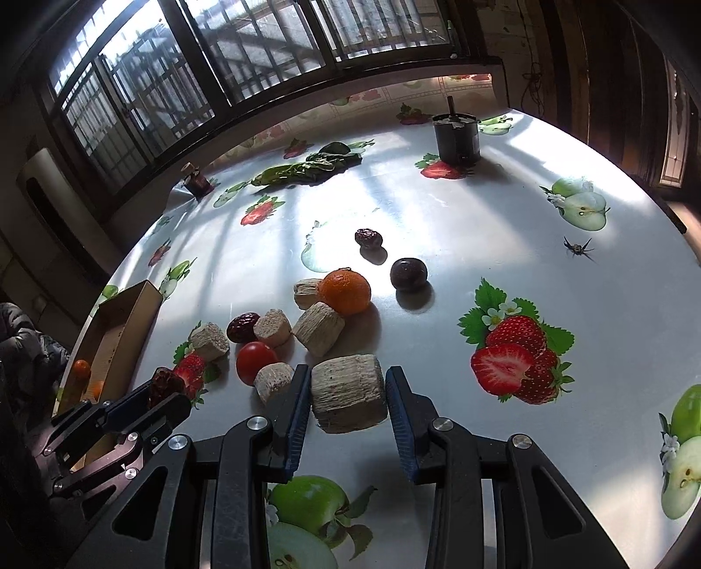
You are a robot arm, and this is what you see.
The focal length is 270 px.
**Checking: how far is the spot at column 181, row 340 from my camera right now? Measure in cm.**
24.5cm from the camera.

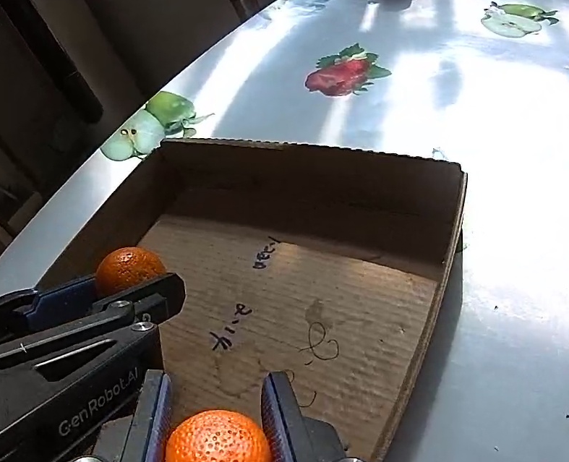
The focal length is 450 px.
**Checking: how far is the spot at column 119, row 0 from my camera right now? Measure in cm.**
161.2cm from the camera.

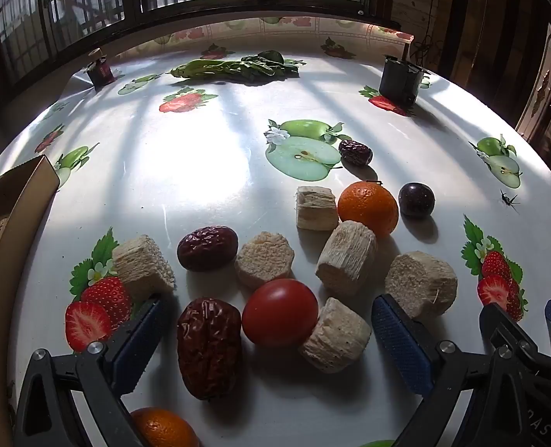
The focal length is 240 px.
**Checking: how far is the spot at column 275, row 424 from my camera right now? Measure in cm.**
7.6cm from the camera.

